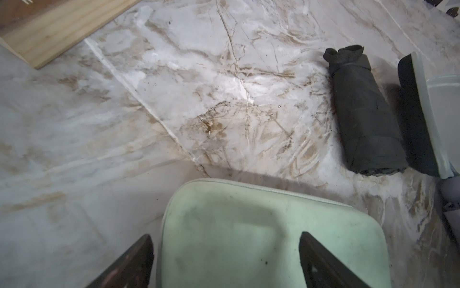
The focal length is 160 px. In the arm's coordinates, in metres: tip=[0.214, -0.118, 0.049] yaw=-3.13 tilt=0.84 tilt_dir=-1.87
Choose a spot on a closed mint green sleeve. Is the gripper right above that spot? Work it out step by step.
Closed mint green sleeve: pixel (261, 236)
Going straight down, the gripper lands at: (227, 241)
Offset right in the picture ≈ 0.021 m
Offset up in the picture ≈ 0.002 m
Picture right, in the arm's axes = (cos(yaw), sin(yaw)) = (cos(-3.13), sin(-3.13)) = (-1.000, -0.012)
Picture up, in the arm's axes = (-sin(yaw), cos(yaw)) = (0.012, -1.000)
Move = offset right × picture right + offset up × picture up = 0.021 × (-1.000, -0.012) + 0.002 × (0.012, -1.000) = (-0.021, -0.002) m
Goal = tip + move = (0.214, -0.118) + (-0.021, -0.002) = (0.193, -0.120) m
Length of the move = √((-0.021)² + (-0.002)²) = 0.021 m
Lined up (within 0.02 m)? 0.021 ≥ 0.02, so no
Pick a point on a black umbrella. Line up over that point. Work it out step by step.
Black umbrella: pixel (361, 117)
Going straight down, the gripper lands at: (227, 241)
Offset right in the picture ≈ 0.159 m
Offset up in the picture ≈ 0.106 m
Picture right, in the arm's axes = (cos(yaw), sin(yaw)) = (cos(-3.13), sin(-3.13)) = (-1.000, -0.012)
Picture up, in the arm's axes = (-sin(yaw), cos(yaw)) = (0.012, -1.000)
Move = offset right × picture right + offset up × picture up = 0.159 × (-1.000, -0.012) + 0.106 × (0.012, -1.000) = (-0.158, -0.108) m
Goal = tip + move = (0.214, -0.118) + (-0.158, -0.108) = (0.056, -0.226) m
Length of the move = √((-0.158)² + (-0.108)²) = 0.191 m
Lined up to begin with (within 0.02 m)? 0.191 ≥ 0.02, so no
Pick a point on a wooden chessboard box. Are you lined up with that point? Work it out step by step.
Wooden chessboard box: pixel (49, 30)
Going straight down, the gripper lands at: (227, 241)
Offset right in the picture ≈ -0.130 m
Offset up in the picture ≈ 0.136 m
Picture right, in the arm's axes = (cos(yaw), sin(yaw)) = (cos(-3.13), sin(-3.13)) = (-1.000, -0.012)
Picture up, in the arm's axes = (-sin(yaw), cos(yaw)) = (0.012, -1.000)
Move = offset right × picture right + offset up × picture up = -0.130 × (-1.000, -0.012) + 0.136 × (0.012, -1.000) = (0.132, -0.134) m
Goal = tip + move = (0.214, -0.118) + (0.132, -0.134) = (0.346, -0.252) m
Length of the move = √(0.132² + (-0.134)²) = 0.188 m
Lined up (within 0.02 m)? 0.188 ≥ 0.02, so no
